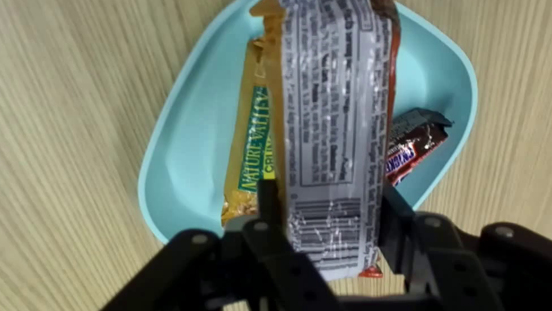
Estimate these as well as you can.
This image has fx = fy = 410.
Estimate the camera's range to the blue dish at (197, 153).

The camera depth at the blue dish at (197, 153) is 25.0cm.

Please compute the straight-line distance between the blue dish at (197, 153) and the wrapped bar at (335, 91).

The Euclidean distance from the blue dish at (197, 153) to the wrapped bar at (335, 91) measures 13.8cm.

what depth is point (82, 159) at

In camera coordinates, point (82, 159) has a depth of 23.4cm.

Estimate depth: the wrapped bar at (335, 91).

Relative to the camera, the wrapped bar at (335, 91) sits at a depth of 13.1cm.

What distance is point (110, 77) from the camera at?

By my estimate, point (110, 77) is 21.4cm from the camera.

